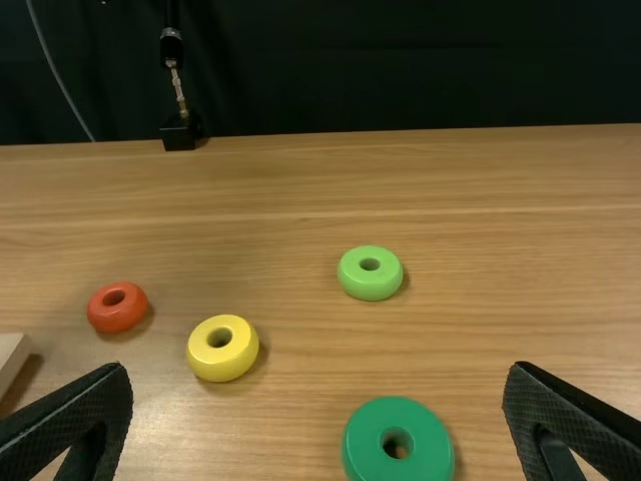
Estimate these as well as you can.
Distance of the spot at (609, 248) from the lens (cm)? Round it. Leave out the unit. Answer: 35
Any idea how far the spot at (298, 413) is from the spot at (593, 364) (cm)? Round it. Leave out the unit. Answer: 20
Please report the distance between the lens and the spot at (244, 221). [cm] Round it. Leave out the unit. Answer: 41
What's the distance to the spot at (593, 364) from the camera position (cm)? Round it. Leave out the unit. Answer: 25
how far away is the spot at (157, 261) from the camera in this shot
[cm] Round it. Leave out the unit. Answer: 37
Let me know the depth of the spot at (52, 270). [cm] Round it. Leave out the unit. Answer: 37
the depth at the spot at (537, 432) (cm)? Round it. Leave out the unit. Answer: 8
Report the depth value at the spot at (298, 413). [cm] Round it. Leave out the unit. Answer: 24
